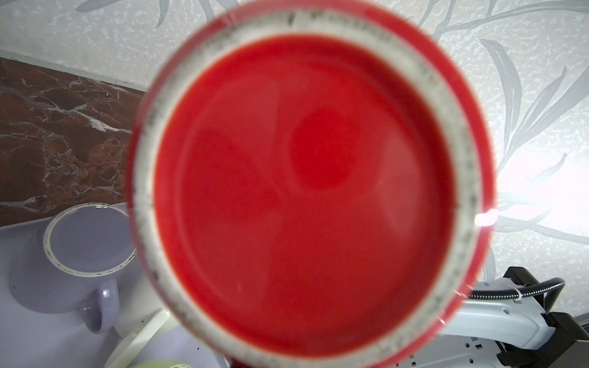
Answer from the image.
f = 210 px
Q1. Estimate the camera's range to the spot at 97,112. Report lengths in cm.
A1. 36.3 centimeters

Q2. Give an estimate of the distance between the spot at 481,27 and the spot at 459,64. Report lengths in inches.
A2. 3.3 inches

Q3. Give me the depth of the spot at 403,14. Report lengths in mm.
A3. 574 millimeters

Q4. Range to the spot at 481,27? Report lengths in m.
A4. 0.519 meters

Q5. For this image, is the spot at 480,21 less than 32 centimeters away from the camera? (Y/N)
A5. N

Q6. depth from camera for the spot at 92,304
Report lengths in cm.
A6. 21.6 centimeters

